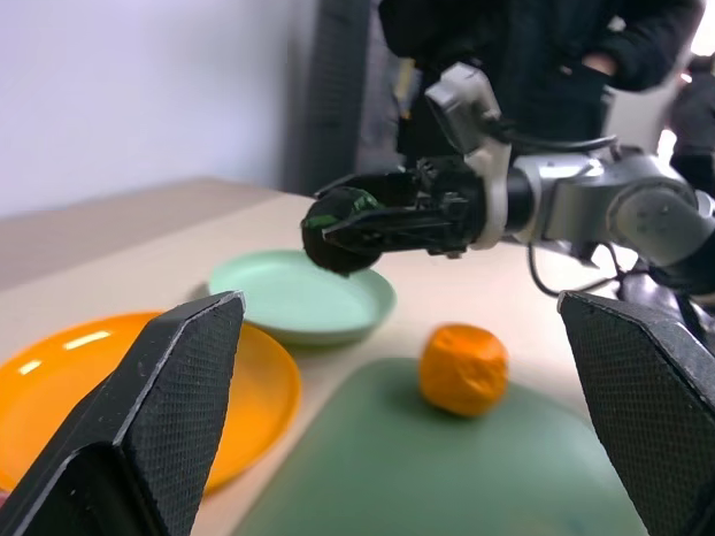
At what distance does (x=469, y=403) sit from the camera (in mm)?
326

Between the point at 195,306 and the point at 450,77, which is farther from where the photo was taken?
the point at 450,77

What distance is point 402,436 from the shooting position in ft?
1.024

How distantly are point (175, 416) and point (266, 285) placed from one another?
428 mm

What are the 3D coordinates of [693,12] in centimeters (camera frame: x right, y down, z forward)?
(65.9, -50.3, 87.3)

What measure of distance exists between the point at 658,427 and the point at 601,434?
1.7cm

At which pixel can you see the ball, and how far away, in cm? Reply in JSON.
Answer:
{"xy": [328, 252], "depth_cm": 29.0}

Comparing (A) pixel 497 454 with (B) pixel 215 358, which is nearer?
(B) pixel 215 358

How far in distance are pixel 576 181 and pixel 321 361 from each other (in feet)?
0.787

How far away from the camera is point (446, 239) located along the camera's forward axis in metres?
0.291

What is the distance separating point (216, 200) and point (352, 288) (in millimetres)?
408

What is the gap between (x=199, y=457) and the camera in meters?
0.075

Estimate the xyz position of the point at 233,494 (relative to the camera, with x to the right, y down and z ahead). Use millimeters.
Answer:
(-69, 127, 253)

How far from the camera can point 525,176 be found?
30.9 centimetres

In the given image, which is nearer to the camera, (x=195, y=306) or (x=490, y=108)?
(x=195, y=306)

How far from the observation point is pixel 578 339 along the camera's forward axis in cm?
9.2

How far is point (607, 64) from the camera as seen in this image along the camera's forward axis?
34.58 inches

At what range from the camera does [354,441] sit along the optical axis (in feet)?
0.993
